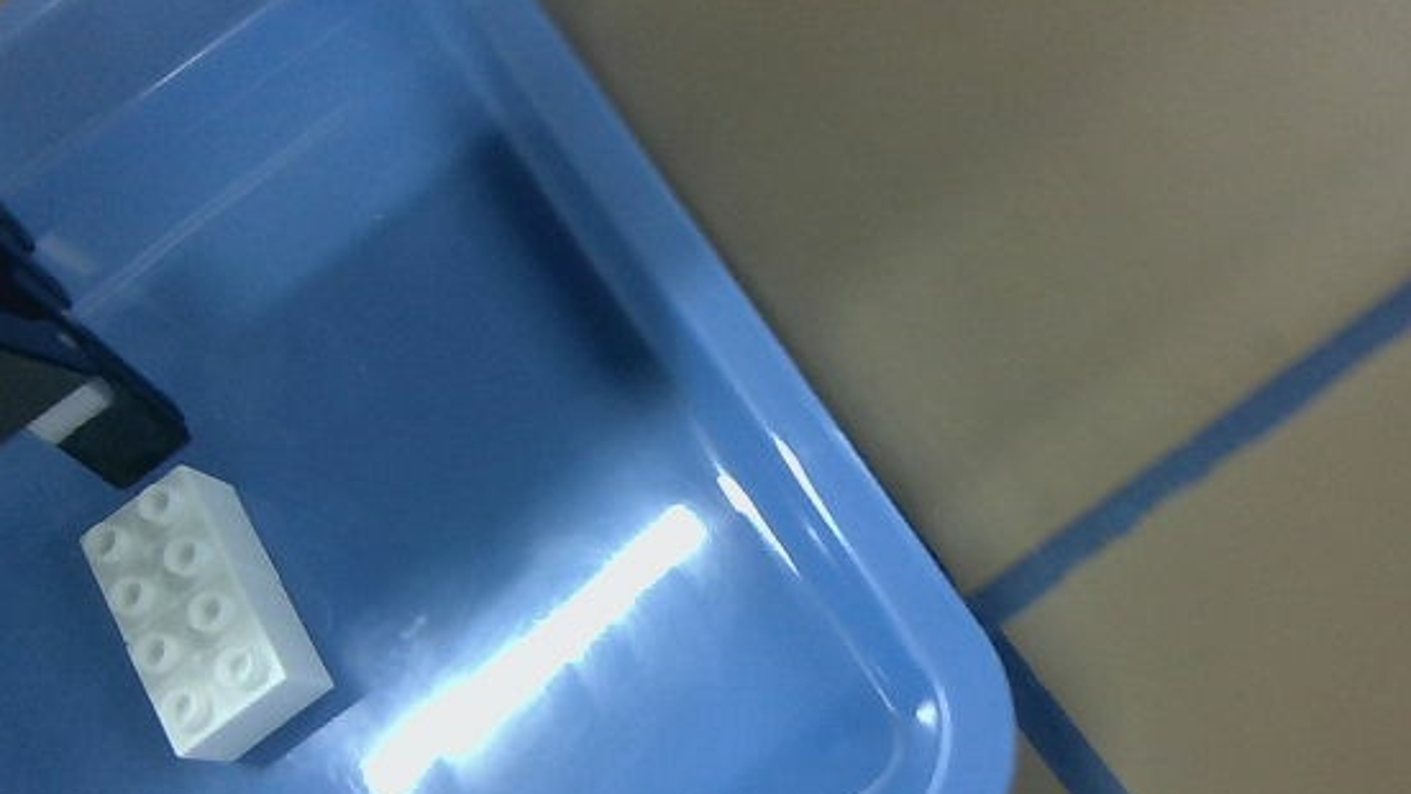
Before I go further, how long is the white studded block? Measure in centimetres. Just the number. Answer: 7.1
